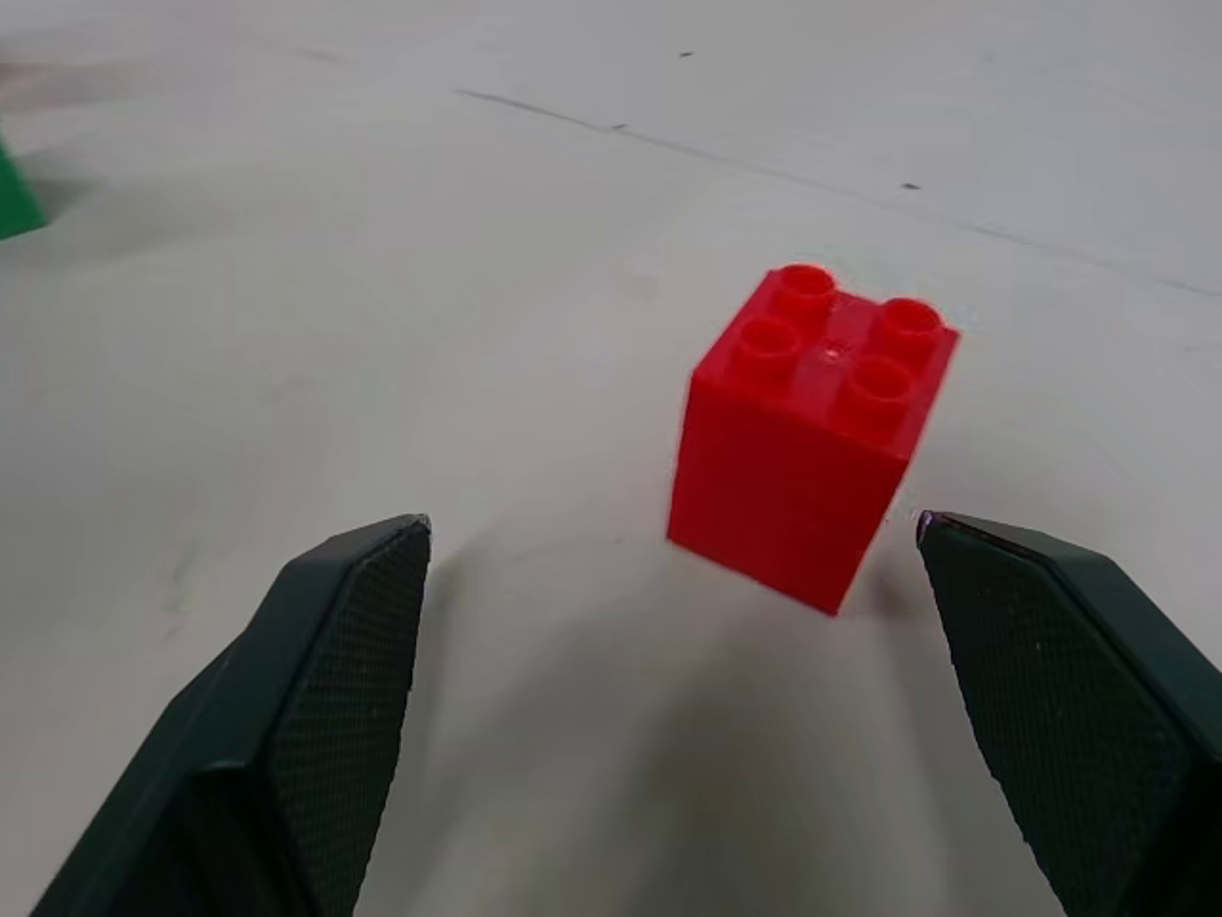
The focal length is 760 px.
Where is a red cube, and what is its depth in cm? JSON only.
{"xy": [812, 392], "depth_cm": 10.1}
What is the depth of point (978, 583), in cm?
8.6
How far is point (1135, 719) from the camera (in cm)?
6.1
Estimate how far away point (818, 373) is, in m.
0.104
